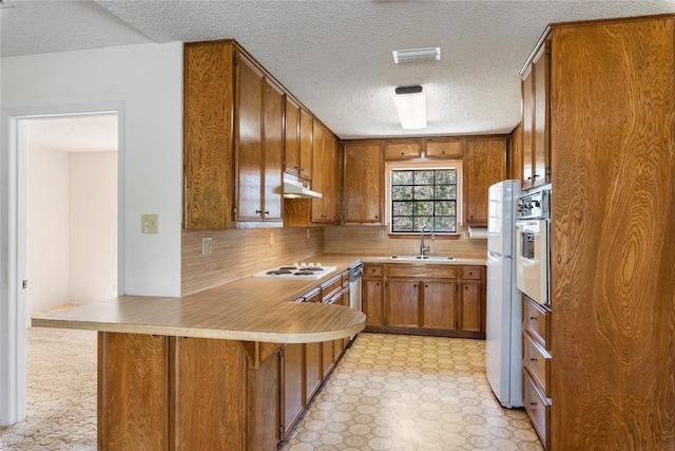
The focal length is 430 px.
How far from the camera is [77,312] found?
6.71ft

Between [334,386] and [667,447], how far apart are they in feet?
6.72

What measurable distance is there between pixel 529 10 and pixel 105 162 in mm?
6040

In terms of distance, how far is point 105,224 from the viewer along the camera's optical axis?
6266mm

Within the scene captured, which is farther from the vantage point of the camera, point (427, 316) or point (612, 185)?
point (427, 316)

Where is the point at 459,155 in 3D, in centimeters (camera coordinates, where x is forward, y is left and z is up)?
(496, -142, 81)

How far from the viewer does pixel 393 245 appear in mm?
5434

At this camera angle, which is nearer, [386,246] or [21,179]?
[21,179]

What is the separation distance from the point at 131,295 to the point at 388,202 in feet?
11.5

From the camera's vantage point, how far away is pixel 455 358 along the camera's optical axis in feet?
13.2

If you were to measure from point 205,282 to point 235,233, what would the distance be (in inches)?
23.4

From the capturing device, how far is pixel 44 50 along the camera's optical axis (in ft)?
8.36

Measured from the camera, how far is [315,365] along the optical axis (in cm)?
300

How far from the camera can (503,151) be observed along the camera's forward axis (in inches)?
191

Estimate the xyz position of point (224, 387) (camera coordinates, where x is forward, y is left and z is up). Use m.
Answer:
(1.89, 0.50, -0.72)

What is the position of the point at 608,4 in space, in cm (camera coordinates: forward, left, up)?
(199, -127, 103)

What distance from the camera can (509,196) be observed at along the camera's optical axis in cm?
296

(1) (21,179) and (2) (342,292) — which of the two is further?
(2) (342,292)

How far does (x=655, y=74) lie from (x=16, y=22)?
324 cm

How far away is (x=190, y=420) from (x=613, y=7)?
2.74 m

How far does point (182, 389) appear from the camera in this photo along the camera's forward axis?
6.31 feet

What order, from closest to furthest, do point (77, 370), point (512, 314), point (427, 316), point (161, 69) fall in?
point (161, 69) → point (512, 314) → point (77, 370) → point (427, 316)

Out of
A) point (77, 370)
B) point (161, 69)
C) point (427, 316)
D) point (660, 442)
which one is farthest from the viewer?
point (427, 316)
